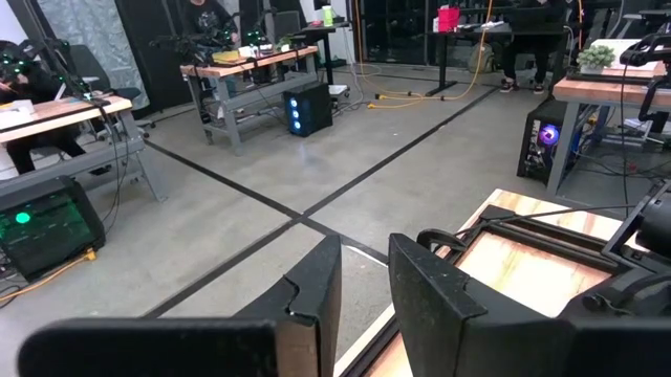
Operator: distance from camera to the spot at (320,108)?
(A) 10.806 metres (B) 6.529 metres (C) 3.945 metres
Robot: C
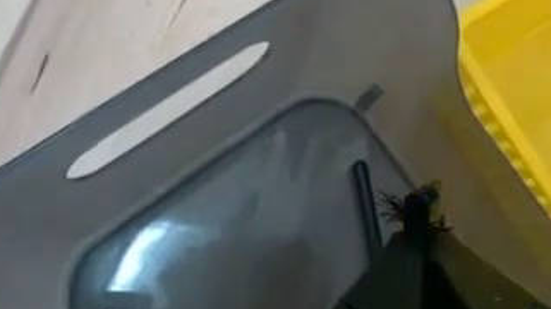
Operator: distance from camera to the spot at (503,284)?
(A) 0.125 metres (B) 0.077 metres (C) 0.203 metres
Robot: B
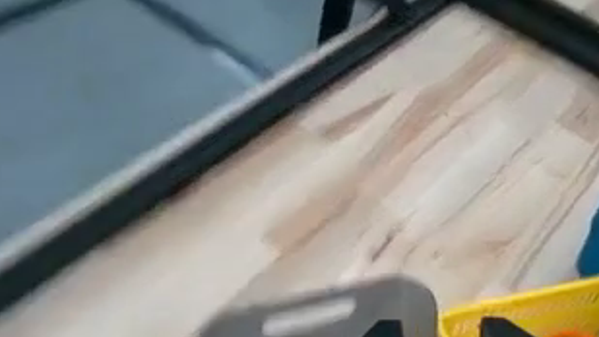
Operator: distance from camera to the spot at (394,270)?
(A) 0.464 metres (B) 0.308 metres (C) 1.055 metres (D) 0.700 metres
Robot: A
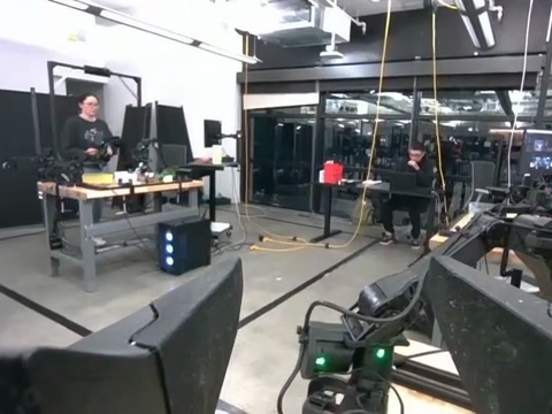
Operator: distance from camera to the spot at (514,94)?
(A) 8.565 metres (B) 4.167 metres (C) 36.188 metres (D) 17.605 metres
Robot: B
